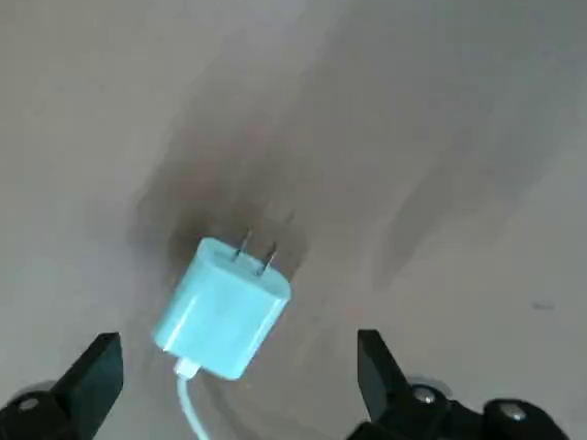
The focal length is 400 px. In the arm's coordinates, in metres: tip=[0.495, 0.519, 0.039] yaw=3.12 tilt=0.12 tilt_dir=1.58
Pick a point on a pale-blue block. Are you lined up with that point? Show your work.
Pale-blue block: at (225, 308)
Where the gripper would land: (243, 327)
Gap right in the image ≈ -0.007 m
Gap up in the image ≈ 0.009 m
Image right, in the arm's axes = (cos(yaw), sin(yaw)) = (cos(3.12), sin(3.12)) = (-1.000, 0.022)
Image up, in the arm's axes = (-sin(yaw), cos(yaw)) = (-0.022, -1.000)
Move = gap right × image right + gap up × image up = -0.007 × (-1.000, 0.022) + 0.009 × (-0.022, -1.000) = (0.007, -0.009) m
Goal = tip + move = (0.495, 0.519) + (0.007, -0.009) = (0.502, 0.510) m
Length of the move = √(0.007² + (-0.009)²) = 0.011 m
Lined up (within 0.02 m)? 0.011 < 0.02, so yes
